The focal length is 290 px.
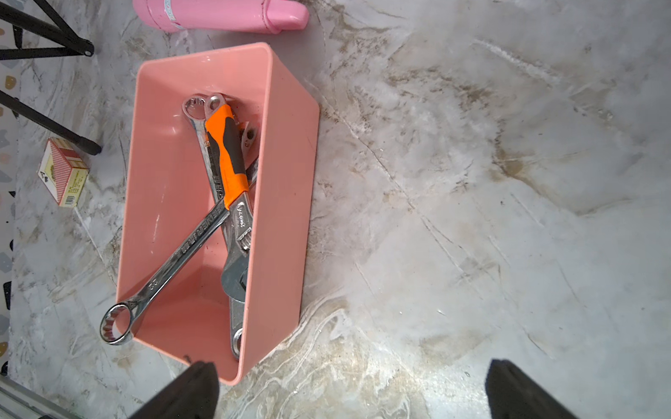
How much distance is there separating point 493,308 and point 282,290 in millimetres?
168

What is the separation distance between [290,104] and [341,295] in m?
0.162

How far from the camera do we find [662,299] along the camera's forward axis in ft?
0.540

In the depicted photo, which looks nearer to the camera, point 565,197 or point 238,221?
point 565,197

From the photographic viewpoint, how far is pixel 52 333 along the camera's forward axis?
1.661 ft

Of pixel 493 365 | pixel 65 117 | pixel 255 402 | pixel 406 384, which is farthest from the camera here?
pixel 65 117

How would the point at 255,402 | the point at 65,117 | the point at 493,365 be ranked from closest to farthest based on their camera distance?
1. the point at 493,365
2. the point at 255,402
3. the point at 65,117

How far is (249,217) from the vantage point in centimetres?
24.9

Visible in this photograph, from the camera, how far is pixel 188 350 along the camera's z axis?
24.2cm

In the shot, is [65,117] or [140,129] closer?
[140,129]

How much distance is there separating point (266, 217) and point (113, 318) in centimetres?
17.8

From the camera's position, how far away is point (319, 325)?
0.903 ft

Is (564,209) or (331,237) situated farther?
(331,237)

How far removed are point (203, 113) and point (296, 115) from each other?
0.125 metres

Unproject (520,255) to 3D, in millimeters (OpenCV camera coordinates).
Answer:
(136, 31, 201)

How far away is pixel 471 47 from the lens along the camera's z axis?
22.2cm

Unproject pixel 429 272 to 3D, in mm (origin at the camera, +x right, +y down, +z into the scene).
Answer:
(78, 49, 230)

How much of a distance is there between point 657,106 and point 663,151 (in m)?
0.027

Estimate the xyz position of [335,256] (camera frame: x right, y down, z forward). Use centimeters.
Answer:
(0.1, 4.1, 27.0)

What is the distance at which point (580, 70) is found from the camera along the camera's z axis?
189 millimetres

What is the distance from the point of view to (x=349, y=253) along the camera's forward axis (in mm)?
264

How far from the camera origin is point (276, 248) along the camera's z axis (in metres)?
0.231

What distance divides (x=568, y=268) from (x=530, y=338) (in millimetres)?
54
